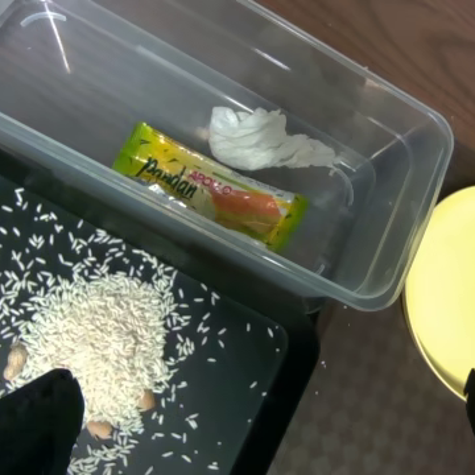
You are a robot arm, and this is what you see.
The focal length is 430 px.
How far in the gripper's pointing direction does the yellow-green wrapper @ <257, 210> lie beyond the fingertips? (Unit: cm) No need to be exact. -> The yellow-green wrapper @ <257, 210> is 22 centimeters ahead.
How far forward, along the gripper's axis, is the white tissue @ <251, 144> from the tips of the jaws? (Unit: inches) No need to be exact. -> Roughly 9 inches ahead of the tips.
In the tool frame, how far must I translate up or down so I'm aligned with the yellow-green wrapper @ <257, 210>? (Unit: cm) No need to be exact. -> Go 5 centimeters down.
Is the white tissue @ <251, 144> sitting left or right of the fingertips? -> left
